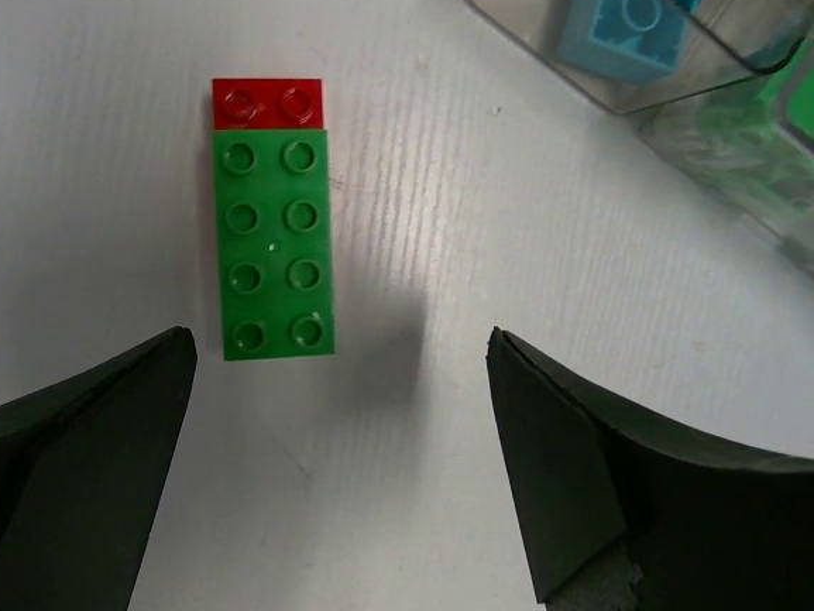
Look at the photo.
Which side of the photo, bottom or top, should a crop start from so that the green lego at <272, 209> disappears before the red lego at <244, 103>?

bottom

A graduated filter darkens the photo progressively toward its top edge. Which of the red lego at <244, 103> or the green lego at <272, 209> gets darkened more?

the red lego

